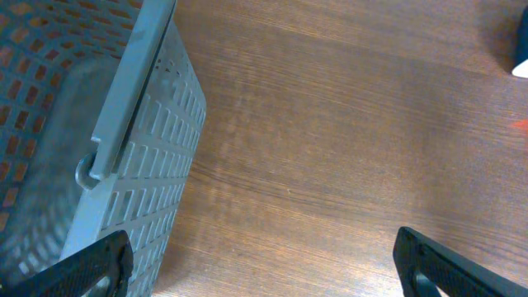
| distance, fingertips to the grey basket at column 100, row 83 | 44.1 cm |
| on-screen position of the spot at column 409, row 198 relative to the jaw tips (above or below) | above |
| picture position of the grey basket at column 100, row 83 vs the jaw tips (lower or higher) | higher |
